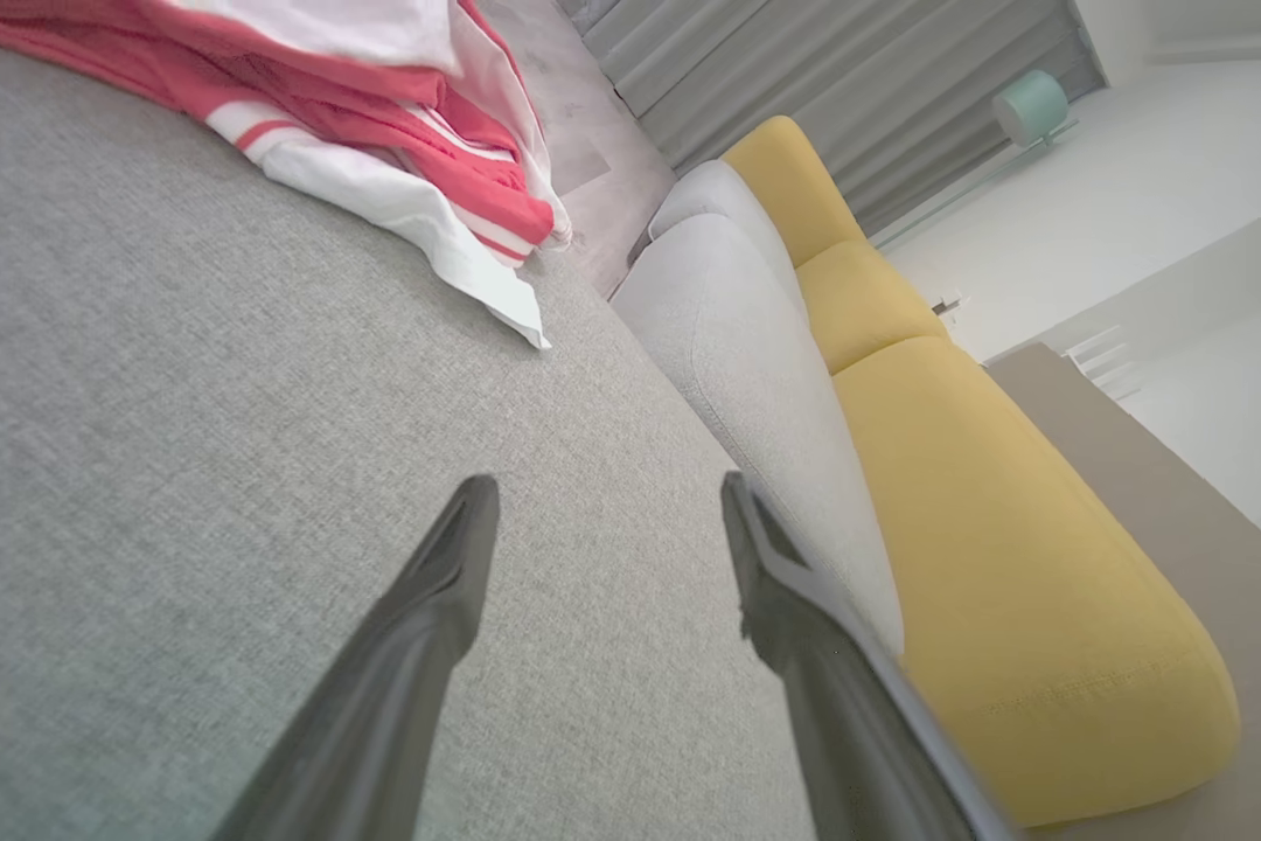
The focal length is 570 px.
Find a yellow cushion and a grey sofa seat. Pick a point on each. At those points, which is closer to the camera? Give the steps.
Yellow cushion: pixel (1065, 664), depth ≈ 71.0 cm
Grey sofa seat: pixel (188, 393), depth ≈ 13.7 cm
Depths: 13.7 < 71.0
Closer to the camera: grey sofa seat
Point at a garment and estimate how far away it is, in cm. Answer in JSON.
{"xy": [364, 95], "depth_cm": 20.4}
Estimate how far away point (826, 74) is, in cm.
309.4
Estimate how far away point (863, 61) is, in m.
3.033
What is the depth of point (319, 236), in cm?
19.5
